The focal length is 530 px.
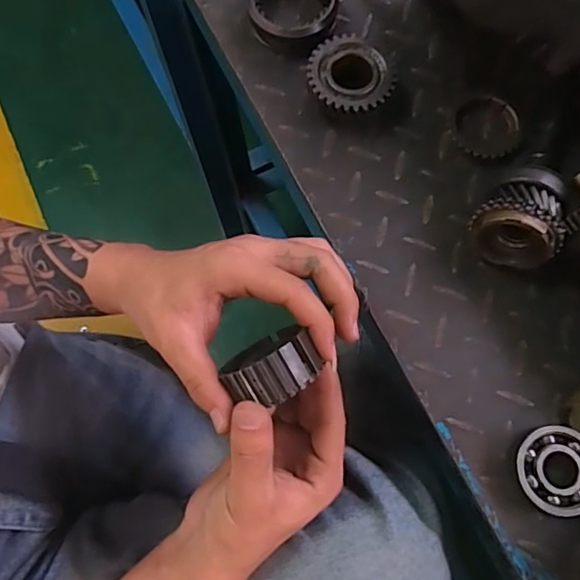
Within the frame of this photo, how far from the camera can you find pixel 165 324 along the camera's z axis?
0.303 meters

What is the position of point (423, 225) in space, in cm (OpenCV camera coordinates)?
(9.6, -4.6, 37.9)

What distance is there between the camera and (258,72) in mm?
414

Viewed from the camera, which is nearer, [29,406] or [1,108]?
[29,406]

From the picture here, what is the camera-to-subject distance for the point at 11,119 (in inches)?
48.37

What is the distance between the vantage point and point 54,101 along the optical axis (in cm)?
124.7

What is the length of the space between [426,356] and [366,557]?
0.129m

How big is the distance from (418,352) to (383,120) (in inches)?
6.95

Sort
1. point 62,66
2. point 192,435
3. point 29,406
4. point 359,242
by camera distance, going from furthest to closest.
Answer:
point 62,66
point 192,435
point 29,406
point 359,242

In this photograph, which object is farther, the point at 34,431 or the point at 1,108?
the point at 1,108

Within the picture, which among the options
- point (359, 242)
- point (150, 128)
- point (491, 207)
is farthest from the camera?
point (150, 128)

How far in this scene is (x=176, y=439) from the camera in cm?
45.2

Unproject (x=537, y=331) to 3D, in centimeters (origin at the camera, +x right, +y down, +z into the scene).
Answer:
(16.7, 2.8, 35.8)

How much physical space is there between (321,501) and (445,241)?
194mm

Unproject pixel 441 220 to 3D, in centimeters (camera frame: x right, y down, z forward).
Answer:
(10.9, -5.0, 37.9)

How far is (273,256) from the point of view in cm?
30.4

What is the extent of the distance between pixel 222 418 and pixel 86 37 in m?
1.286

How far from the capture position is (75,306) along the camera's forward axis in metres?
0.357

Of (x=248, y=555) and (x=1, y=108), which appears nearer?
(x=248, y=555)

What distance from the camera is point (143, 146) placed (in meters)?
1.156

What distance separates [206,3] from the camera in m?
0.429

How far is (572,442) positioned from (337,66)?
0.970 ft

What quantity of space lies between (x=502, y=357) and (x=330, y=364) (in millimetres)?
132
